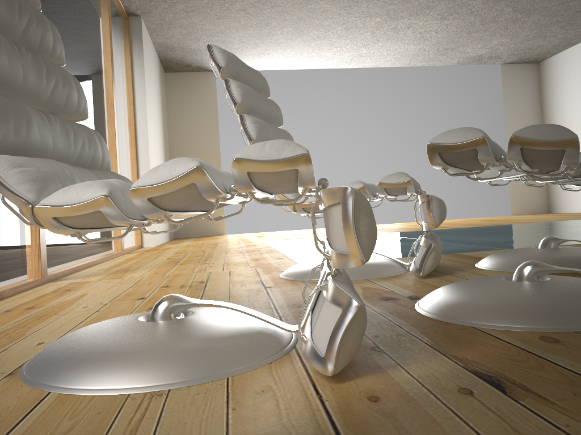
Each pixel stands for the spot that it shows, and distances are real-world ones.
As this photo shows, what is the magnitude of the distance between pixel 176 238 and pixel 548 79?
627 centimetres

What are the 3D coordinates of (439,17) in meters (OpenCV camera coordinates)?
(1.75, -2.17, 5.89)

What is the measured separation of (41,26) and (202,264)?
1.89 meters

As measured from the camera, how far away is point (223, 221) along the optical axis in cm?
746

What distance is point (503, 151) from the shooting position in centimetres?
141

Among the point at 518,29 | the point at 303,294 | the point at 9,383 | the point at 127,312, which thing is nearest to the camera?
the point at 9,383

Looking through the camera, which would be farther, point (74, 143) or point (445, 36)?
point (445, 36)

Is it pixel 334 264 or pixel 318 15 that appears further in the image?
pixel 318 15

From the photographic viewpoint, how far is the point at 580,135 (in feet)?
24.1

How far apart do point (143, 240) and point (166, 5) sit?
2.42 metres

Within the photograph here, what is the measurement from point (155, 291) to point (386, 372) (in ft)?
4.24

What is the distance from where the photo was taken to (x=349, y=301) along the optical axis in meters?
0.77

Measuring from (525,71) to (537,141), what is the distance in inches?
322

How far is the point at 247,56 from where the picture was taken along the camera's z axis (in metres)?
6.92

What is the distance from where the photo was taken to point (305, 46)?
6646 mm

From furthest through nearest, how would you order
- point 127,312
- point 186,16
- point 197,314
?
point 186,16 → point 127,312 → point 197,314

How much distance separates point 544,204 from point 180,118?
19.4 ft

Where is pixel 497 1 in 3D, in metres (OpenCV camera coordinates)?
(2.28, -2.22, 5.53)

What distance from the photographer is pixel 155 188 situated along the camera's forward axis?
0.78 metres

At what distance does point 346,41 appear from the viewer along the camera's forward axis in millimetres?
6523

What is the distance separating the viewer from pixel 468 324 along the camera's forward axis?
1077 mm

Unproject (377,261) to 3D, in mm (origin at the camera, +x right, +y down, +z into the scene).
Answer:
(348, 238, 2011)

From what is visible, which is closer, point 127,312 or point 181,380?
point 181,380
